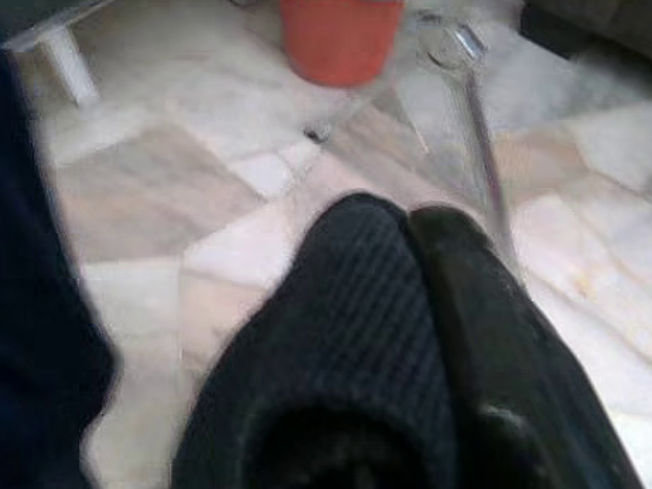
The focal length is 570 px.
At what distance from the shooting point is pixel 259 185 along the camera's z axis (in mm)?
896

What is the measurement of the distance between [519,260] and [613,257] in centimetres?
13.8

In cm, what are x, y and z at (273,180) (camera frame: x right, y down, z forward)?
(-8.1, -10.1, 90.2)

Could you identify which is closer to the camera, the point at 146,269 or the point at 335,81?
the point at 146,269

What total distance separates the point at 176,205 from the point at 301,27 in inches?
13.55

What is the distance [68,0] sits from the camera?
0.80 m

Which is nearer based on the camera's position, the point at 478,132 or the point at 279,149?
the point at 478,132

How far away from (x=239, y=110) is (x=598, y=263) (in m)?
0.61

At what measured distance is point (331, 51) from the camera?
0.94 m

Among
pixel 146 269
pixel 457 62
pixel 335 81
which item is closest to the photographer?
pixel 457 62

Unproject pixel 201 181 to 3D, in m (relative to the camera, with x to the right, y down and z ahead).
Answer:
(-0.193, -0.098, 0.896)

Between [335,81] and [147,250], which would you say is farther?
[335,81]

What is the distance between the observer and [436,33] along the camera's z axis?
0.59 meters

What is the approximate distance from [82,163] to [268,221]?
0.32 m

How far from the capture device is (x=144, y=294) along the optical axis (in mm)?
795

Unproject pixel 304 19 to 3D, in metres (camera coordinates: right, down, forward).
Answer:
(-0.033, -0.350, 0.898)

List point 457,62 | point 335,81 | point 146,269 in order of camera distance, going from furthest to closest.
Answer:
point 335,81 → point 146,269 → point 457,62

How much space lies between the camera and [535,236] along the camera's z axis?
2.834ft

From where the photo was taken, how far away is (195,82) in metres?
1.01

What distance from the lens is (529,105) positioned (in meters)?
1.01

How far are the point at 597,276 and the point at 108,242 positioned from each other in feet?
2.31

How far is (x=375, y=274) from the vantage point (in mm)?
66

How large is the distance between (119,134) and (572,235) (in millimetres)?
726
